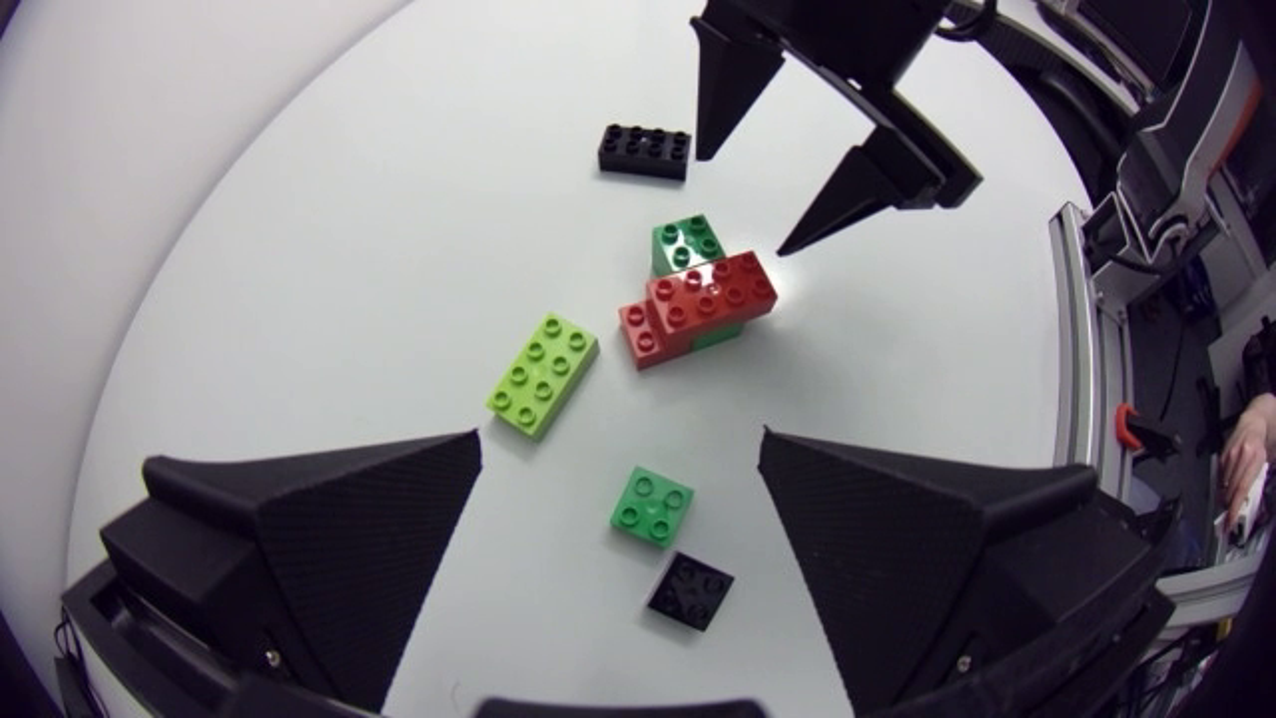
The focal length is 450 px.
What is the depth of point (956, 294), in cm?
26.1
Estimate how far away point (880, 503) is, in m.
0.07
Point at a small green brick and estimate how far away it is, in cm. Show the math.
Pixel: (555, 358)
Edge pixels: (510, 424), (577, 327)
Size in the image = √((577 − 510)² + (424 − 327)²) = 118 px
Actual size ≈ 6.2 cm
Distance from the camera = focal length × actual size / size in the image = 450 × 6.2 / 118 = 23.6 cm
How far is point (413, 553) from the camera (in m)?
0.08
